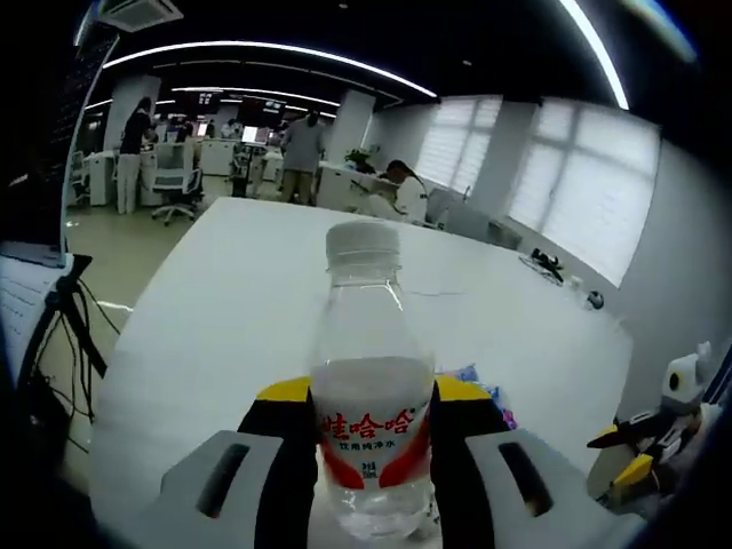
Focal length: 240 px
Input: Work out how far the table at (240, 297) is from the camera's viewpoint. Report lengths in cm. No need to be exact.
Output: The camera is 38 cm from the table at (240, 297).
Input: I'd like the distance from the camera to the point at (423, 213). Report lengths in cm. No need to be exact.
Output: That's 237 cm.
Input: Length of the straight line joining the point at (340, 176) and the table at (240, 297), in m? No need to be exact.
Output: approx 3.12 m
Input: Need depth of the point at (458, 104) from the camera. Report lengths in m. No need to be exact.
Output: Roughly 3.55 m.
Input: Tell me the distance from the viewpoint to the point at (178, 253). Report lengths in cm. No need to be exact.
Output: Somewhere near 42 cm.
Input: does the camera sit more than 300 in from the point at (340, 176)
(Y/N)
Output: N
